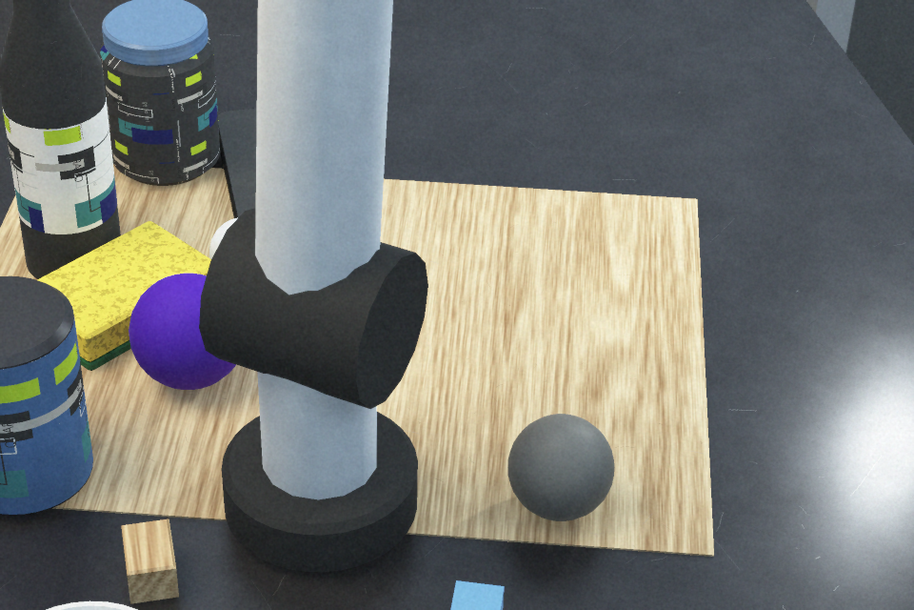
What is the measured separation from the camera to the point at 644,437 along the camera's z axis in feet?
3.395

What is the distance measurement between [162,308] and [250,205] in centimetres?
18.6

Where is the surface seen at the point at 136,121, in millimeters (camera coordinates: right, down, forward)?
(-207, -118, 1181)

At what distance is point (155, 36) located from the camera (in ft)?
3.803

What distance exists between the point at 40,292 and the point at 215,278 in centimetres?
12.4

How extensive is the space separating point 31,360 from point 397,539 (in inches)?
8.24

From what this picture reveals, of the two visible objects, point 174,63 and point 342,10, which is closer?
point 342,10

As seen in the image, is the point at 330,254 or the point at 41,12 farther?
the point at 41,12

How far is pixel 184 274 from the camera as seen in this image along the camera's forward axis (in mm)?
1037

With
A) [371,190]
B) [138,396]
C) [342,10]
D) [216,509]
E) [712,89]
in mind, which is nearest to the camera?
[342,10]

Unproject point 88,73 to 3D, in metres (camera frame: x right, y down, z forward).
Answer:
(-0.213, -0.133, 1.055)

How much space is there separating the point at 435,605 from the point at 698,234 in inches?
14.39

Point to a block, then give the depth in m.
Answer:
(149, 561), 0.920 m

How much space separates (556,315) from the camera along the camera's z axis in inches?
44.08

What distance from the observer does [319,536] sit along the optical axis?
0.926m

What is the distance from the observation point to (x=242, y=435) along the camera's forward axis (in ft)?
3.204

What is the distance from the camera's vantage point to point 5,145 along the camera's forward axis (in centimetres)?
125.3

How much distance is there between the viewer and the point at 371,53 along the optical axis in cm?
80.4
